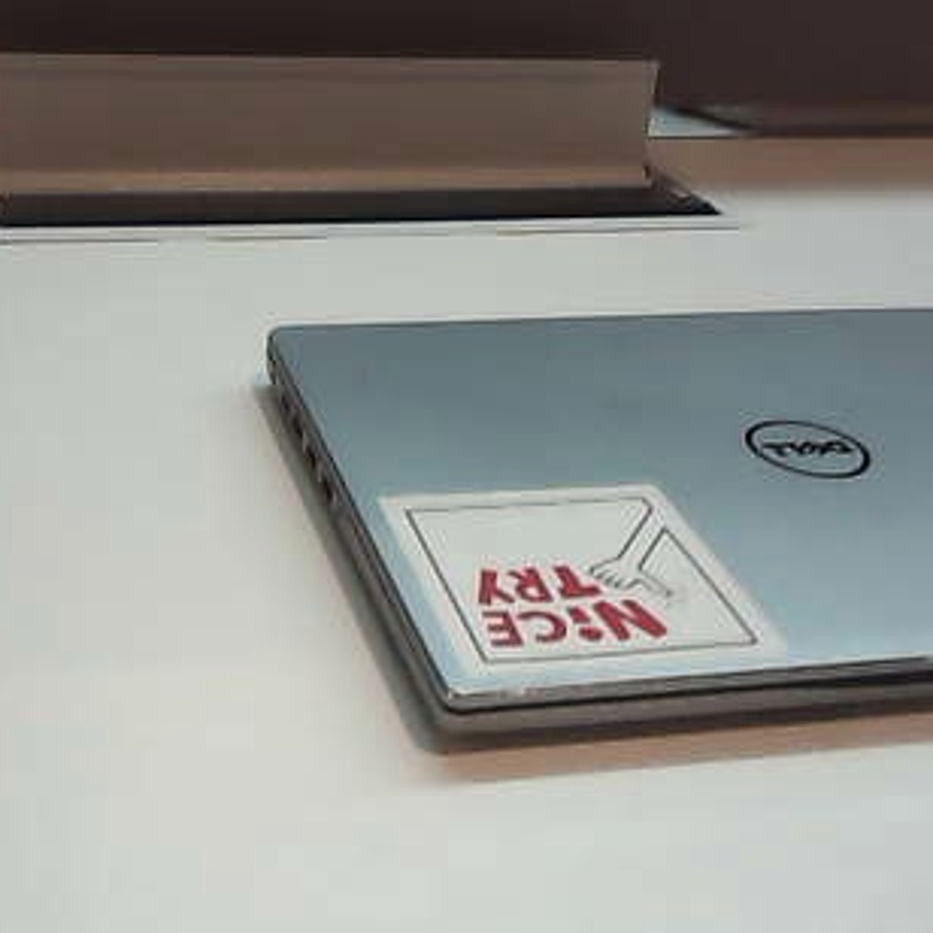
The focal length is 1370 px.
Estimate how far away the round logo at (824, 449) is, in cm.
47.6
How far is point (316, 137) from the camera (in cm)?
73.3
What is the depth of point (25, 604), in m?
0.393
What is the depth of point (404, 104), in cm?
73.4
